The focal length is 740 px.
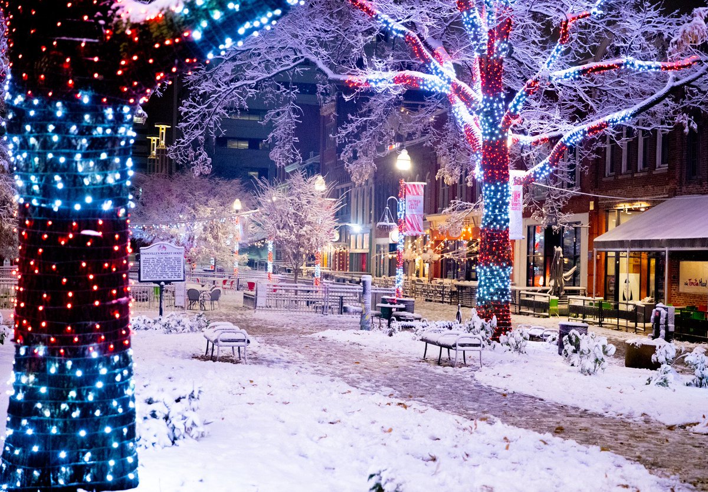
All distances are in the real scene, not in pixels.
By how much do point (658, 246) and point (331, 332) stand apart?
35.2 ft

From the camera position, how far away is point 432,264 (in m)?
44.6

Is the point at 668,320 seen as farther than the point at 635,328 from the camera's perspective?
No

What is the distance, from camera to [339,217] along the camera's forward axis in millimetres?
64250

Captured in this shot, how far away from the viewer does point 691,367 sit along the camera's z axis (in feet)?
44.7

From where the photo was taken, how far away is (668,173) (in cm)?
2712

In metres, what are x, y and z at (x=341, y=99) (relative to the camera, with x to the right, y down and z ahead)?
(-1.02, -12.31, 62.22)

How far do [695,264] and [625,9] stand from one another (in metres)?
10.6

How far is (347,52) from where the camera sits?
20.6 metres

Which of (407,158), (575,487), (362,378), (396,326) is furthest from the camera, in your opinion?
(407,158)

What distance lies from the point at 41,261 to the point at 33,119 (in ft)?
3.23

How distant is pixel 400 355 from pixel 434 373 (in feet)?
8.42

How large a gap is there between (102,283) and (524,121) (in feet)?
61.5

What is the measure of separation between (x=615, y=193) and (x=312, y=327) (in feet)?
49.1

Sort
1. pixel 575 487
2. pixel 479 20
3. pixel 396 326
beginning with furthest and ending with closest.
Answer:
pixel 396 326, pixel 479 20, pixel 575 487

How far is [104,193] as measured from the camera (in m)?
5.22

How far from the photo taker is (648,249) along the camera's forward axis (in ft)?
77.5

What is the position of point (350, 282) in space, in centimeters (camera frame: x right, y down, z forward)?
(-25, 240, 4853)

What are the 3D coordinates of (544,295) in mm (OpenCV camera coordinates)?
(7405, 1929, 28781)

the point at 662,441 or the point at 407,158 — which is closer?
the point at 662,441

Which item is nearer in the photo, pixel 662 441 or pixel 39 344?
pixel 39 344

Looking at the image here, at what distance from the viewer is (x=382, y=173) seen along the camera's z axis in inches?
2176

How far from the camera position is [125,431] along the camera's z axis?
5355 mm
